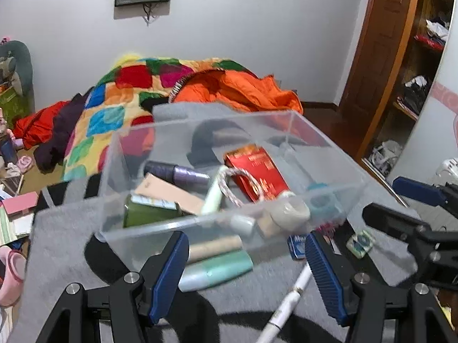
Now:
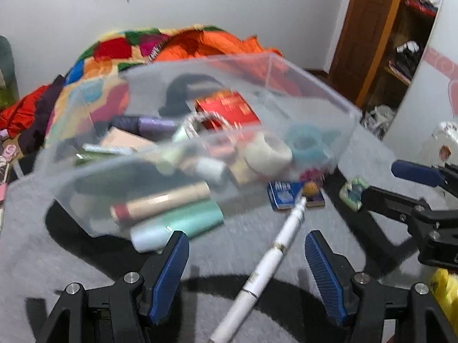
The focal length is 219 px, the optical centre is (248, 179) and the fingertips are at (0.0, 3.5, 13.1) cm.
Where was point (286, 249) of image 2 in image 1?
[302, 292]
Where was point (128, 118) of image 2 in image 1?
[164, 166]
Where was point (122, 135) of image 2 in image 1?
[157, 181]
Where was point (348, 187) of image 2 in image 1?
[354, 238]
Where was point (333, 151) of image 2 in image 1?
[344, 206]
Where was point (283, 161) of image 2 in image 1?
[302, 218]
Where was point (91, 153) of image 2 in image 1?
[138, 205]
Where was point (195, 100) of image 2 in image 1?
[223, 152]
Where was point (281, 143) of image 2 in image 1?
[301, 204]
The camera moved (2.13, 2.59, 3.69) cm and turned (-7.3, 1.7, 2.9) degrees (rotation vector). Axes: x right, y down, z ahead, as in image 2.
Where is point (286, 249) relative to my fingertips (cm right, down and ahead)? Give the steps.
Same point in image 1: (302, 292)
Lens distortion: too large to triangulate
Depth by eye: about 14.9 cm
Right of the camera: about 2.7 cm
Down from the camera: about 5.1 cm
Offset = (right, down, depth) - fingertips = (2.7, 5.1, 14.9) - (0.0, 3.5, 13.1) = (2.7, 1.6, 1.8) cm
Between the fingers? no
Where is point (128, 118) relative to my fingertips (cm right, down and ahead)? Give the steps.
Same point in image 1: (164, 166)
Lens distortion: too large to triangulate
Depth by eye: about 21.5 cm
Right of the camera: about -13.6 cm
Down from the camera: about -6.8 cm
Offset = (right, down, depth) - fingertips = (-13.6, -6.8, 21.5) - (0.0, 3.5, 13.1) = (-13.6, -10.3, 8.4) cm
Between the fingers? no
